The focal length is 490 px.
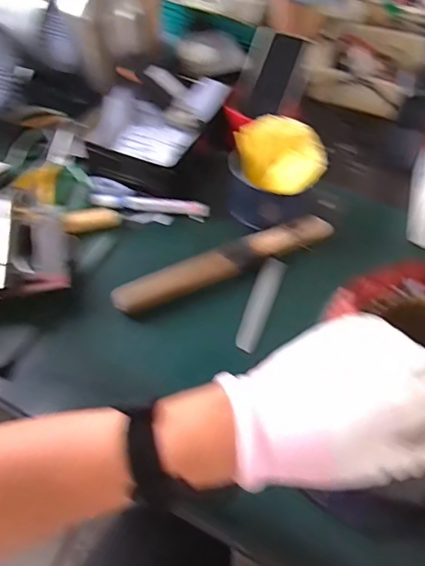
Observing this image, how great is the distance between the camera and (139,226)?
65.6 centimetres

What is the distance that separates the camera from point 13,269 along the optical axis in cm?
56.4

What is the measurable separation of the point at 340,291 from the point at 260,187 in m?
0.274

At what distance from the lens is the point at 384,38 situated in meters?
0.845

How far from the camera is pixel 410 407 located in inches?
11.31

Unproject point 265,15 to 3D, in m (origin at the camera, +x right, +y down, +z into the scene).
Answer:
(0.095, -0.477, 0.856)

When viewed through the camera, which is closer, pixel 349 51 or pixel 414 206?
pixel 414 206

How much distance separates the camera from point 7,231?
582 millimetres

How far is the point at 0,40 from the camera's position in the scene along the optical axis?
72.5 cm

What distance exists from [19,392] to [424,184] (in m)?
0.540

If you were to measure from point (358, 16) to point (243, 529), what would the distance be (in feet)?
2.748

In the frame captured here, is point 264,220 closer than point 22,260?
No

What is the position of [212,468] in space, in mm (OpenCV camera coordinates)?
(0, 113, 307)

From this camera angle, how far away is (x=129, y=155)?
617 millimetres

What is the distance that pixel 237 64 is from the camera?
2.706ft

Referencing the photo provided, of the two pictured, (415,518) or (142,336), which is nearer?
(415,518)

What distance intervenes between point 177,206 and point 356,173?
11.18 inches

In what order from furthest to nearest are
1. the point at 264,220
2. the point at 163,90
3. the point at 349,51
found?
the point at 349,51 → the point at 163,90 → the point at 264,220

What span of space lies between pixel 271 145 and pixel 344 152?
17.1 cm

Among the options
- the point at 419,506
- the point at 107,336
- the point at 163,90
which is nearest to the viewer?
the point at 419,506

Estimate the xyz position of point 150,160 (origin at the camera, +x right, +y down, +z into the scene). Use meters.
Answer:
(-0.078, -0.156, 0.619)

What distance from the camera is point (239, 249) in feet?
1.943

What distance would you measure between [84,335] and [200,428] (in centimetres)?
29.4
